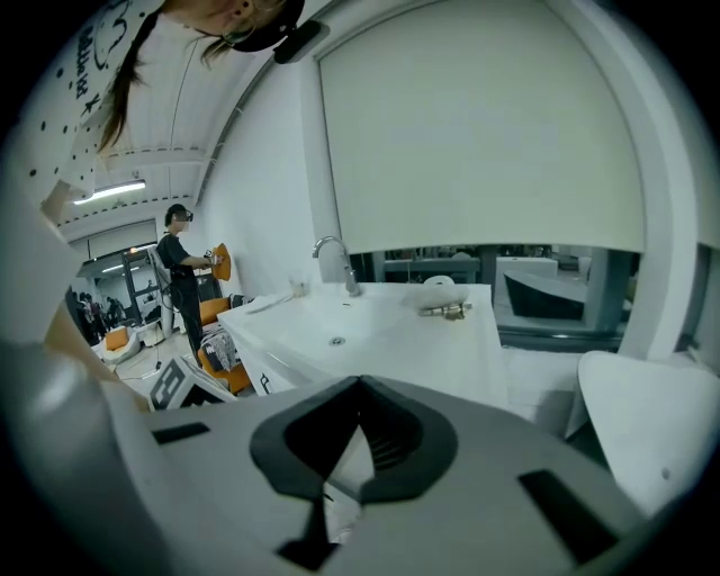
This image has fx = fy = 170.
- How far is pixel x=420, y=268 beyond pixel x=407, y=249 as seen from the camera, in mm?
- 553 millimeters
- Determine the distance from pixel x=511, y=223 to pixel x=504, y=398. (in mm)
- 646 millimeters
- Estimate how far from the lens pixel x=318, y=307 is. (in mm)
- 749 millimeters
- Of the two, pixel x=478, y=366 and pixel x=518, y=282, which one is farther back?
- pixel x=518, y=282
